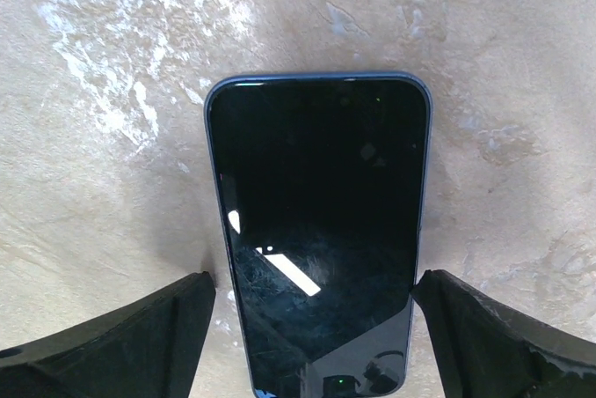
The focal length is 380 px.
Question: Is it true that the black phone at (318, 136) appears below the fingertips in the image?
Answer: No.

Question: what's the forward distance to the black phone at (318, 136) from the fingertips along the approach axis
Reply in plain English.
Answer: Still 2.1 centimeters.

